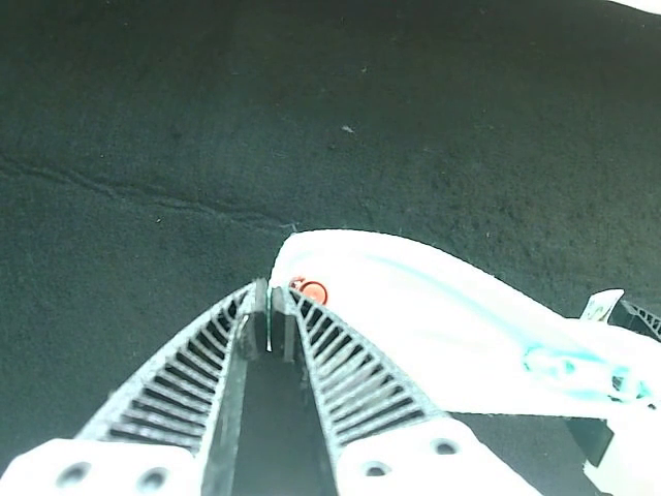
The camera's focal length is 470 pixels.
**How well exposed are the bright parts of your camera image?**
Overexposed and washed out

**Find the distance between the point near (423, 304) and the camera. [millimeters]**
176

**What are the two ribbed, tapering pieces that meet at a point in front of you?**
Your gripper's fingers

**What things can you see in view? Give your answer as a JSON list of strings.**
["ribbed gripper fingers", "white item with pale teal markings", "small round orange-red piece", "dark cloth-like surface", "part of another gripper at the right edge"]

